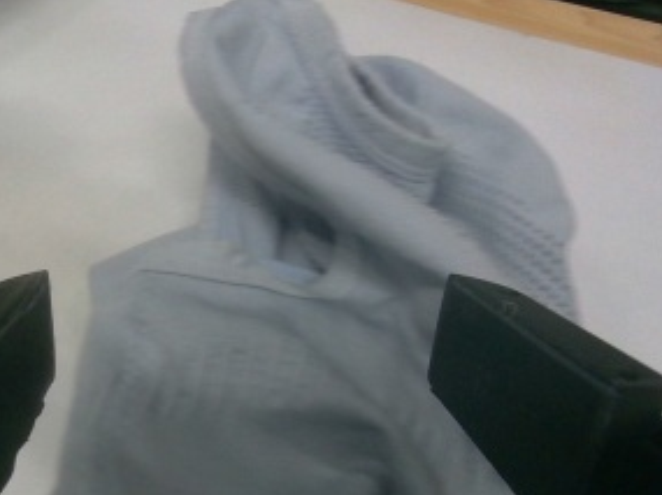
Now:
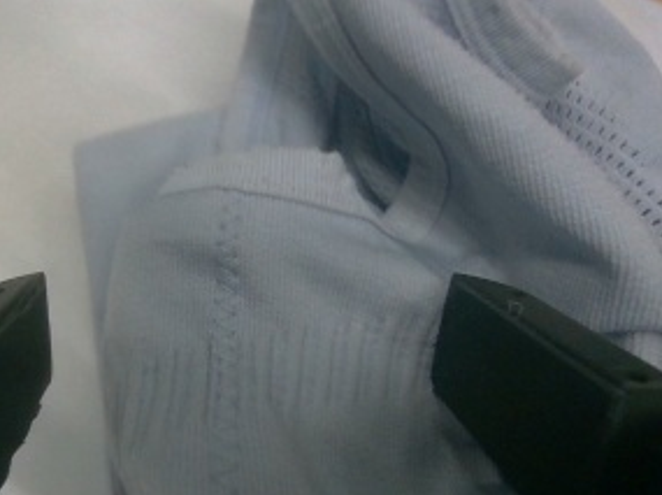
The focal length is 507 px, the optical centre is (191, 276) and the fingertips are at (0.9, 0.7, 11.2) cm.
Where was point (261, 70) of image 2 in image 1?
[222, 191]
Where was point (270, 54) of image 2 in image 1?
[227, 179]
